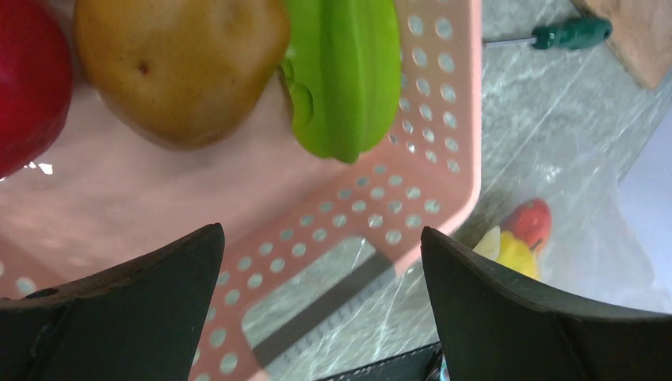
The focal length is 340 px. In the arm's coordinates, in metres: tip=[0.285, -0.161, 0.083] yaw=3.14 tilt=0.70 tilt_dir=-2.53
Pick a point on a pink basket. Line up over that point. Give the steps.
Pink basket: pixel (112, 194)
Where the gripper would land: (257, 174)
Offset right in the image: about -0.072 m
Offset up in the image: about 0.008 m, ignoring height (the point only appears below the landing spot because of the viewpoint)
Image right, in the arm's axes = (cos(yaw), sin(yaw)) = (cos(3.14), sin(3.14)) = (-1.000, 0.002)
Image up, in the arm's axes = (-sin(yaw), cos(yaw)) = (-0.002, -1.000)
Move = offset right * image right + offset up * image up = -0.072 * (-1.000, 0.002) + 0.008 * (-0.002, -1.000) = (0.072, -0.008) m
Target = tip + move = (0.285, -0.161) + (0.072, -0.008) = (0.357, -0.169) m
Distance to move = sqrt(0.072^2 + (-0.008)^2) = 0.072 m
Lined up before moving (within 0.02 m)? 0.072 >= 0.02, so no
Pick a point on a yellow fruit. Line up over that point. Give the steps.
Yellow fruit: pixel (181, 57)
Where the gripper would land: (257, 174)
Offset right in the image: about -0.041 m
Offset up in the image: about 0.073 m
Image right, in the arm's axes = (cos(yaw), sin(yaw)) = (cos(3.14), sin(3.14)) = (-1.000, 0.002)
Image up, in the arm's axes = (-sin(yaw), cos(yaw)) = (-0.002, -1.000)
Move = offset right * image right + offset up * image up = -0.041 * (-1.000, 0.002) + 0.073 * (-0.002, -1.000) = (0.041, -0.073) m
Target = tip + move = (0.285, -0.161) + (0.041, -0.073) = (0.326, -0.234) m
Distance to move = sqrt(0.041^2 + (-0.073)^2) = 0.084 m
Lined up before moving (within 0.02 m)? 0.084 >= 0.02, so no
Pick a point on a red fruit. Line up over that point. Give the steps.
Red fruit: pixel (36, 65)
Where the gripper would land: (257, 174)
Offset right in the image: about -0.076 m
Offset up in the image: about 0.073 m
Image right, in the arm's axes = (cos(yaw), sin(yaw)) = (cos(3.14), sin(3.14)) = (-1.000, 0.002)
Image up, in the arm's axes = (-sin(yaw), cos(yaw)) = (-0.002, -1.000)
Move = offset right * image right + offset up * image up = -0.076 * (-1.000, 0.002) + 0.073 * (-0.002, -1.000) = (0.076, -0.073) m
Target = tip + move = (0.285, -0.161) + (0.076, -0.073) = (0.361, -0.234) m
Distance to move = sqrt(0.076^2 + (-0.073)^2) = 0.105 m
Lined up before moving (within 0.02 m)? 0.105 >= 0.02, so no
